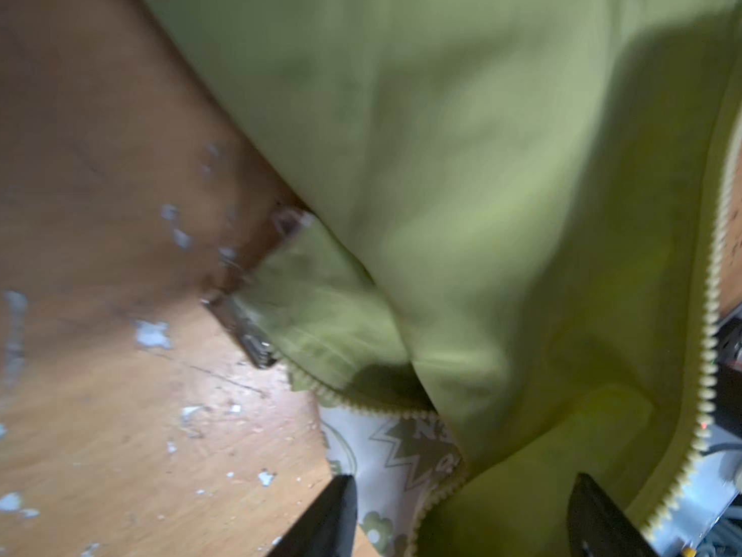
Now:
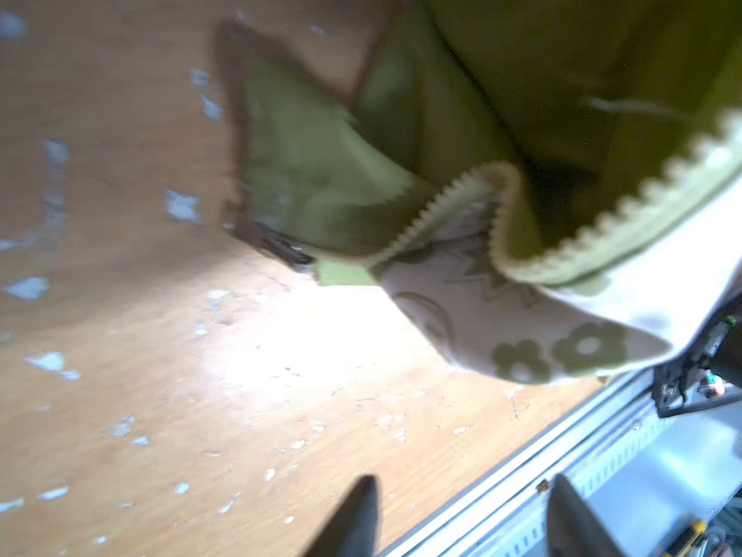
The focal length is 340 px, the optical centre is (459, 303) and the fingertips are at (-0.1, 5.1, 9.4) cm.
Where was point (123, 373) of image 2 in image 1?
[87, 502]
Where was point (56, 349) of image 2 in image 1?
[13, 490]
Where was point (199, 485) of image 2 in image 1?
out of view
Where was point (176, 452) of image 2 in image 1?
out of view
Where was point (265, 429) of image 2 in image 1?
[241, 531]
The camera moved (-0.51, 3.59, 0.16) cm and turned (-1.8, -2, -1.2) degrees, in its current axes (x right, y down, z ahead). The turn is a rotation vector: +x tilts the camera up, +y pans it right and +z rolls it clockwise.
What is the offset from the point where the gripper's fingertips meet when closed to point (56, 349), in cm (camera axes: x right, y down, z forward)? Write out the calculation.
Same point in image 1: (13, 490)
Lens distortion: small, but non-square pixels can throw off triangulation
Depth ≈ 11.7 cm
Right of the camera = (x - centre x) · depth / focal length = (56 - 459) · 11.7 / 340 = -13.9 cm
Down from the camera = (y - centre y) · depth / focal length = (349 - 303) · 11.7 / 340 = 1.6 cm
From the fingertips = (right, down, depth) - fingertips = (-13.9, 1.6, 11.7) - (-0.1, 5.1, 9.4) = (-13.8, -3.5, 2.3) cm
Would closing now pinch that exact spot? no
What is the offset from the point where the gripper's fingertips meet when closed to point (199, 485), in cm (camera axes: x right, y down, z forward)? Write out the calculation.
Same point in image 1: out of view, so can't triangulate
Depth ≈ 15.9 cm
Right of the camera ≈ -12.2 cm
Down from the camera ≈ 8.0 cm
From the fingertips = (right, down, depth) - fingertips = (-12.2, 8.0, 15.9) - (-0.1, 5.1, 9.4) = (-12.1, 2.9, 6.5) cm
Would closing now pinch that exact spot? no
